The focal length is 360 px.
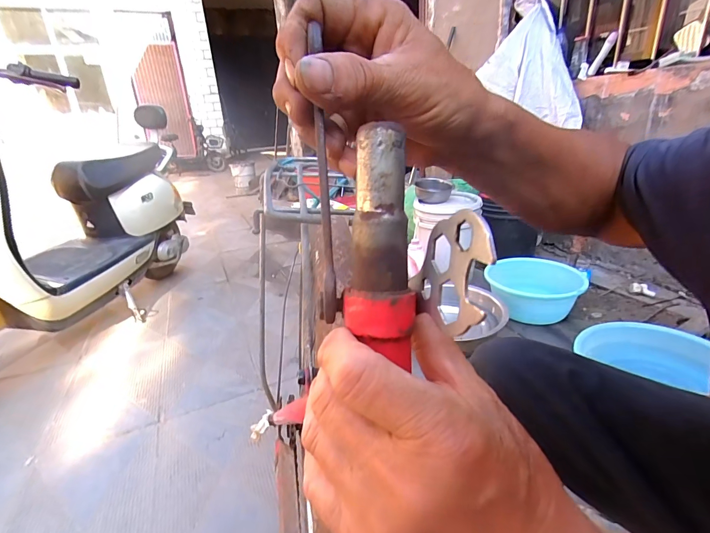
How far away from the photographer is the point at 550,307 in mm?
1251

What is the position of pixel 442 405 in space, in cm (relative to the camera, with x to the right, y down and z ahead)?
(3.1, 5.0, 13.1)

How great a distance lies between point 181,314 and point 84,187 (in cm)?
62.3

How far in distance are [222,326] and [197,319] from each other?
0.119m

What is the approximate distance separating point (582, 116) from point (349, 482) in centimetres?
182.0

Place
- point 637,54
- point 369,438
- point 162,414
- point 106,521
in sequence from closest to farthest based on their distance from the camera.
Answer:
point 369,438 → point 106,521 → point 162,414 → point 637,54

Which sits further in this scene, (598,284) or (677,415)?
(598,284)

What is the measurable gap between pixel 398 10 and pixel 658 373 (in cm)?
116.6

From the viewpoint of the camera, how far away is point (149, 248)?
161.7 centimetres

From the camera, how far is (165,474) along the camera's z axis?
0.878m

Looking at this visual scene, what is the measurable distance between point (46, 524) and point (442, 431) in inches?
41.61

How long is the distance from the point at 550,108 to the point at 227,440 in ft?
5.689

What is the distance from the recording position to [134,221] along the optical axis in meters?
1.552

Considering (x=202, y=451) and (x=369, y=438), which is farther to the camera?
(x=202, y=451)

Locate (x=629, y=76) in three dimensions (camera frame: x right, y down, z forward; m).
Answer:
(1.016, -0.705, 1.337)

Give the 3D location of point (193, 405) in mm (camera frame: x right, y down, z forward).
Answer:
(-485, 416, 1080)

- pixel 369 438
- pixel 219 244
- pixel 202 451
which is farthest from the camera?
pixel 219 244

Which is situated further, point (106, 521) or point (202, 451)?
point (202, 451)

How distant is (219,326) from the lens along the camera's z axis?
5.045ft

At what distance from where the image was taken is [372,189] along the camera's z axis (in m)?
0.148

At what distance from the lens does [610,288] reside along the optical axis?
1460 millimetres

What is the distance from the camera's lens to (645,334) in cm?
100.5

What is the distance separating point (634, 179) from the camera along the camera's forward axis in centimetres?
29.6
